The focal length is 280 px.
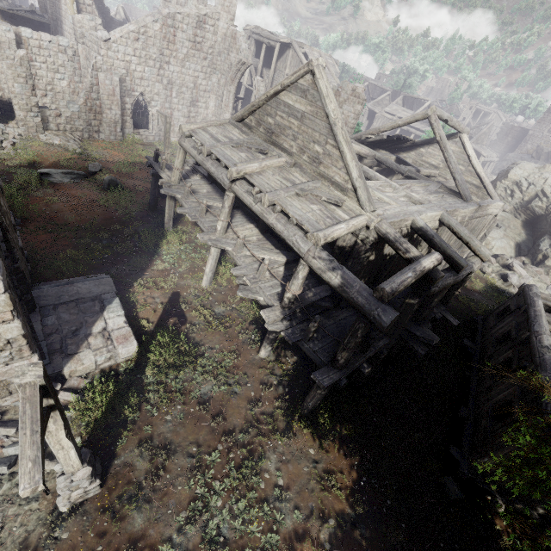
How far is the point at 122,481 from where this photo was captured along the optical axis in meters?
6.70

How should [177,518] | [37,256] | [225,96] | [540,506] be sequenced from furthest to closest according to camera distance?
[225,96] > [37,256] > [540,506] > [177,518]

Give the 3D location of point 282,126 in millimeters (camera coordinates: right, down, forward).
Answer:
(287, -5829, 10812)

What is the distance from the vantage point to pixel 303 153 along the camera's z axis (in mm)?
10266

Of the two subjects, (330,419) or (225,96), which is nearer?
(330,419)

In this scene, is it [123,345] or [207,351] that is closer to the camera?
[123,345]

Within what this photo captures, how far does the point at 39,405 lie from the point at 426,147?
77.6ft

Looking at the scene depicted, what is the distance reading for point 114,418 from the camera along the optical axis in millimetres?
7695

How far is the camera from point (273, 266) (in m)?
10.4

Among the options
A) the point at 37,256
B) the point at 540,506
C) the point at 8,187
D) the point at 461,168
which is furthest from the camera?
the point at 461,168

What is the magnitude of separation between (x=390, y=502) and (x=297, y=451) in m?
2.81

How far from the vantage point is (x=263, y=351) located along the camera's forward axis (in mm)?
10141

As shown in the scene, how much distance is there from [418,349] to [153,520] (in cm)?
856

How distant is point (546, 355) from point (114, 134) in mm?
30052

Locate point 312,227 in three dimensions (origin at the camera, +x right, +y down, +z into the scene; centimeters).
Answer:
(106, -138, 798)

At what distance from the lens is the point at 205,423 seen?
814 centimetres

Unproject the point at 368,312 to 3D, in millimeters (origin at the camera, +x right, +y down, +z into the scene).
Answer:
(2235, 884, 6652)

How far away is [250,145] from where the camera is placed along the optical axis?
1143 centimetres

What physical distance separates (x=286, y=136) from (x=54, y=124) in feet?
67.1

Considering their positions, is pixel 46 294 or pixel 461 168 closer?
pixel 46 294

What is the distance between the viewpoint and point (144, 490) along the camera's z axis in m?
6.66

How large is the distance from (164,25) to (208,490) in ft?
95.7

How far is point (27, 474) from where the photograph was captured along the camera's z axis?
9.72 ft
